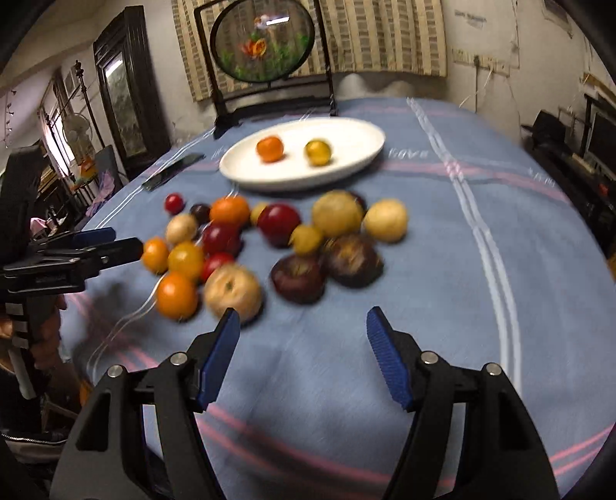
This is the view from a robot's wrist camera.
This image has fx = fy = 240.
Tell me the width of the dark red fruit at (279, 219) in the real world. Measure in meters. 0.034 meters
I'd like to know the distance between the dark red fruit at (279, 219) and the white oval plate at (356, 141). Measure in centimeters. 24.7 centimeters
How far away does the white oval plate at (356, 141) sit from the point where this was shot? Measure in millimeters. 361 millimeters
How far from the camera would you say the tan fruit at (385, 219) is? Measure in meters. 0.188 meters
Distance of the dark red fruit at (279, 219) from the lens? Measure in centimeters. 20.4 centimeters
